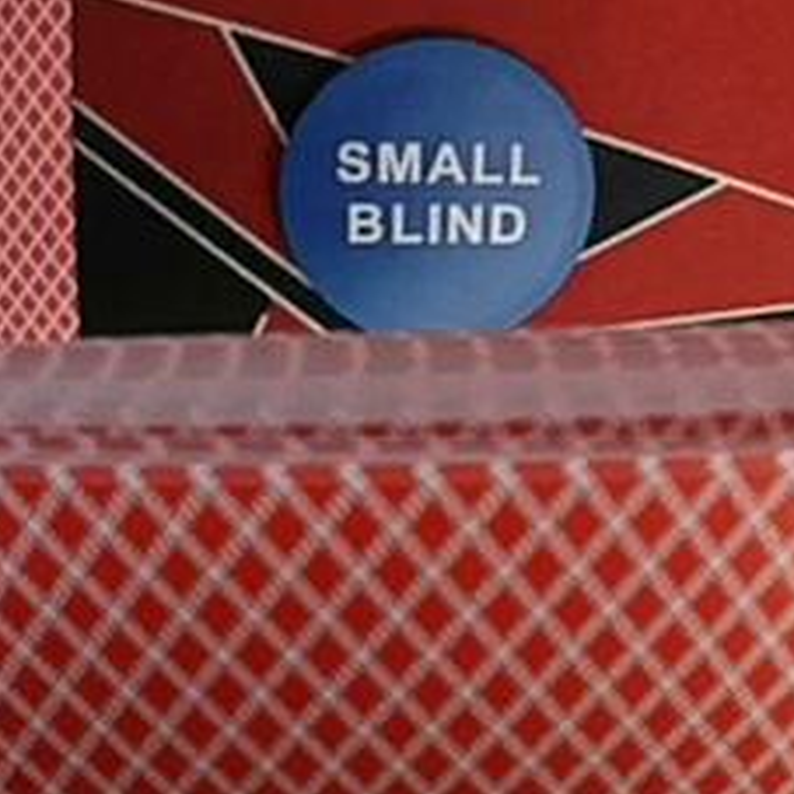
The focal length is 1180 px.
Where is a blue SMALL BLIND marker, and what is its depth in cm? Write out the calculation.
Position in the image: (438, 183)
Opposite edges: (281, 185), (596, 185)
Apparent size = 596 - 281 = 315 px
Actual size ≈ 4.9 cm
Depth = focal length * actual size / apparent size = 1180 * 4.9 / 315 = 18.4 cm
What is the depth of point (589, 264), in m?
0.19
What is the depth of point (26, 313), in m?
0.19
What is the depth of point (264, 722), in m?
0.06
